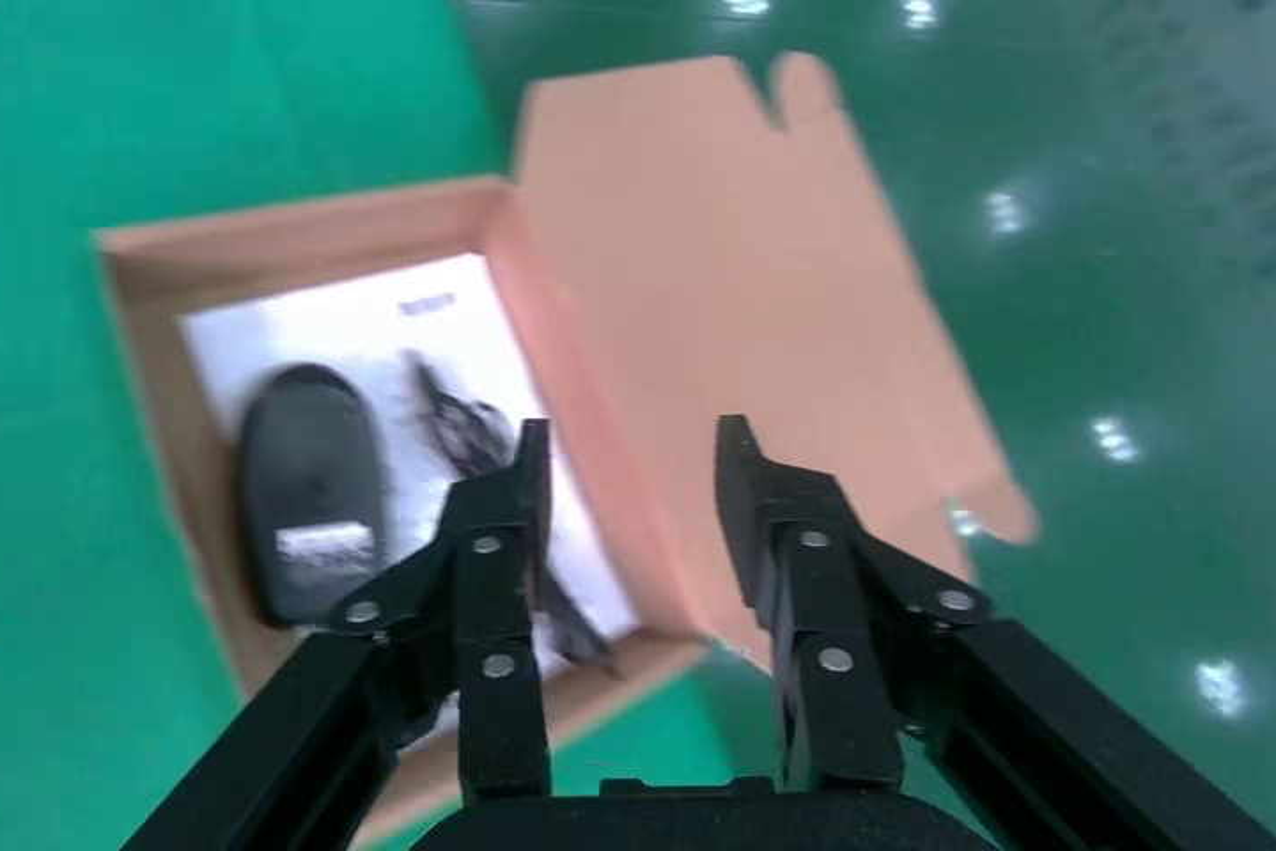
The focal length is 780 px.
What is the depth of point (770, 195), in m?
0.423
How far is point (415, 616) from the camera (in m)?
0.104
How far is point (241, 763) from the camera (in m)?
0.080
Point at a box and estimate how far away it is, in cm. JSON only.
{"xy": [686, 234], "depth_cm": 39.9}
